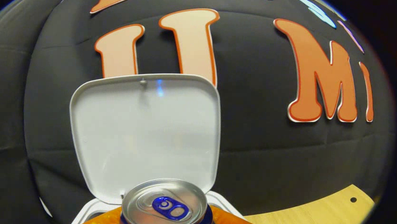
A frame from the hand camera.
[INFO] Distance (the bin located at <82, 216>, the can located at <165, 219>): 16.9 cm
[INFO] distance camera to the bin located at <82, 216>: 11.4 cm
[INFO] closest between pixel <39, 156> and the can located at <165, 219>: the can located at <165, 219>
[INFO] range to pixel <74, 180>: 33.4 cm
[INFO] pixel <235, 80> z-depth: 33.4 cm
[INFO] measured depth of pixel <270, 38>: 32.2 cm
